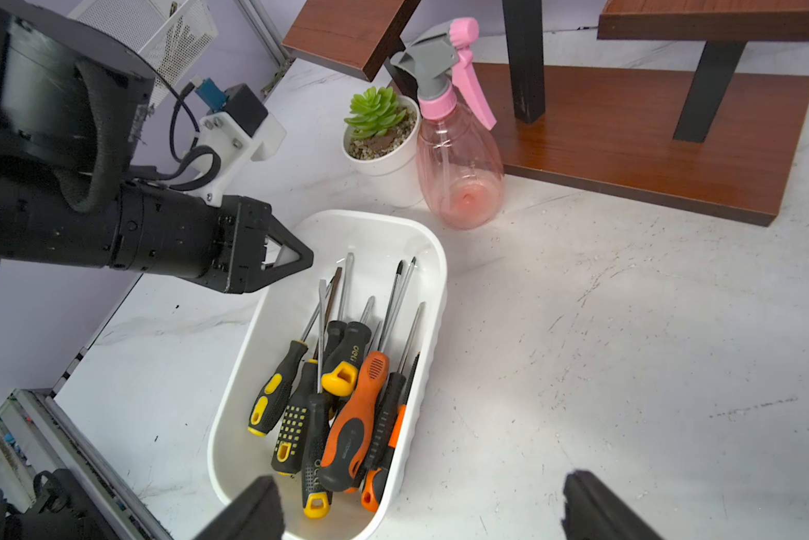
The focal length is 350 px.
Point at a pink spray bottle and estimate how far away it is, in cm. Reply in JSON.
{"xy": [458, 159], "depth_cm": 32.8}
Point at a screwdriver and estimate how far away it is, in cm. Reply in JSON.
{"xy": [375, 485], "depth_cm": 25.9}
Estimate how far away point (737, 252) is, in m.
0.292
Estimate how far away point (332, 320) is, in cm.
36.3
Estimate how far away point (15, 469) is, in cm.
46.5
